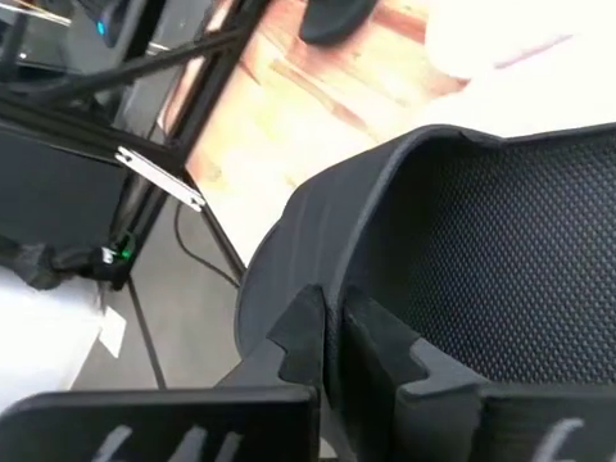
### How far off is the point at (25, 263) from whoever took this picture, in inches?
27 in

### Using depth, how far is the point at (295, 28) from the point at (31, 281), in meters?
0.60 m

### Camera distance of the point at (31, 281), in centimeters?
69 cm

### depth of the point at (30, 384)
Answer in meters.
3.23 m

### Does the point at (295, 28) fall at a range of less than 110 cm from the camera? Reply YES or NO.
YES

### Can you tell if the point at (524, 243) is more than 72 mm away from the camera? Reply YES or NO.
YES

